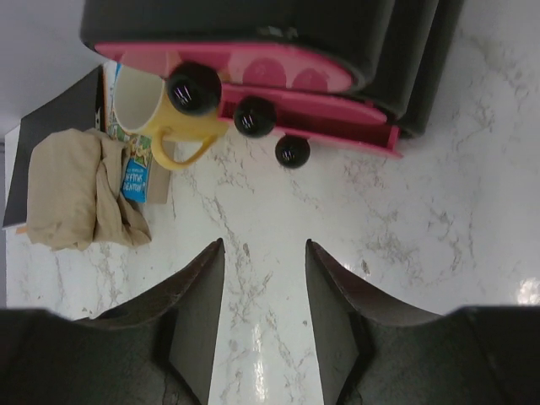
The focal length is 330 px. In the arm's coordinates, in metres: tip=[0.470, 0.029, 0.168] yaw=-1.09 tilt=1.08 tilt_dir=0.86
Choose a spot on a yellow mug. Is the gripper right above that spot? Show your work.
Yellow mug: at (145, 111)
Going straight down, the gripper lands at: (372, 240)
Error right in the picture ~ -0.184 m
Error up in the picture ~ 0.125 m
Picture right, in the arm's axes = (cos(yaw), sin(yaw)) = (cos(-1.09), sin(-1.09)) = (0.462, -0.887)
Picture up, in the arm's axes = (-sin(yaw), cos(yaw)) = (0.887, 0.462)
Move = error right * picture right + error up * picture up = -0.184 * (0.462, -0.887) + 0.125 * (0.887, 0.462) = (0.026, 0.221) m
Goal = tip + move = (0.470, 0.029) + (0.026, 0.221) = (0.496, 0.250) m
Distance to move = sqrt(0.026**2 + 0.221**2) = 0.223 m
Lined up (within 0.02 m)? 0.223 >= 0.02, so no
